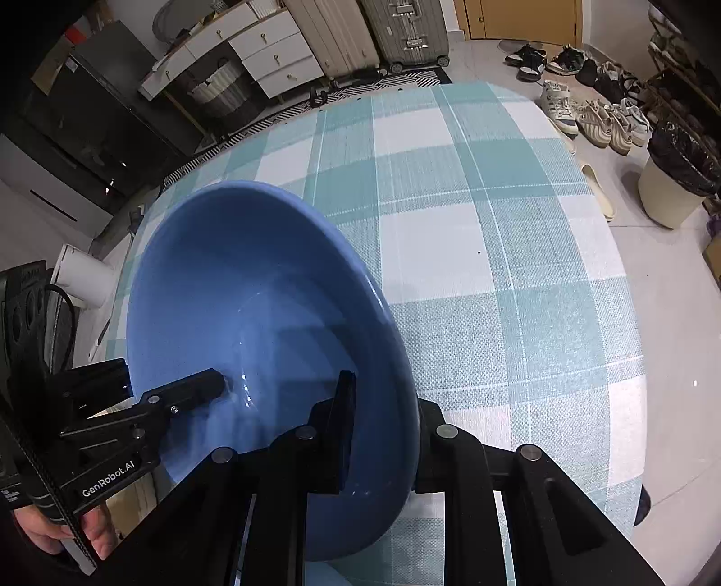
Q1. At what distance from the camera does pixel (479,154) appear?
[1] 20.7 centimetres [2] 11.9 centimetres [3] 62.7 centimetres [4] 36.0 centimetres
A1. 1

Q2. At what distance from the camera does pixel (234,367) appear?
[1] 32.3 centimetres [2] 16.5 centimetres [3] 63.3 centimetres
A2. 2

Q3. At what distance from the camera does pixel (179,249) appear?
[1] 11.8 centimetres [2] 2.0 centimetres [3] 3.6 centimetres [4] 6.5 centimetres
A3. 1

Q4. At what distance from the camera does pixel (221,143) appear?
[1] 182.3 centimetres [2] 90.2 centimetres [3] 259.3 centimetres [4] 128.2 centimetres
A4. 4

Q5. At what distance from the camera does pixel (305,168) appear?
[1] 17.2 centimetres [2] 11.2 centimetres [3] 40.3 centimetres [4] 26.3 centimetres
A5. 4

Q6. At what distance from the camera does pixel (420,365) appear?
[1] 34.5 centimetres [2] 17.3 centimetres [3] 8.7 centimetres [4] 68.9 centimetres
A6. 2

